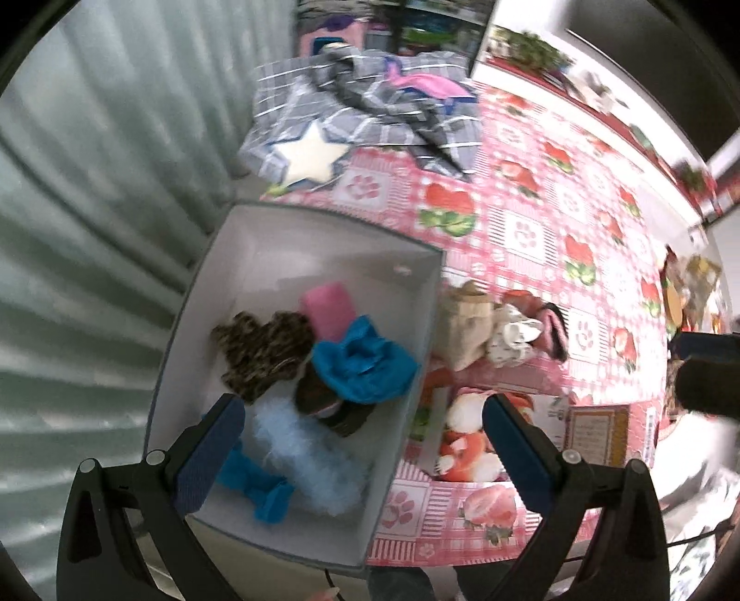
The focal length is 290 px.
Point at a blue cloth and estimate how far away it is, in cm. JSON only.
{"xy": [366, 368], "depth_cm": 21.7}
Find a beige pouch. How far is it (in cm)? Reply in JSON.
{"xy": [466, 309], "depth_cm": 24.7}
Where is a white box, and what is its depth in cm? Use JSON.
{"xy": [268, 253], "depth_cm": 31.7}
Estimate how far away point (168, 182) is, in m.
0.557
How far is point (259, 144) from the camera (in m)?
0.326
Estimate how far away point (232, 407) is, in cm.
9.8
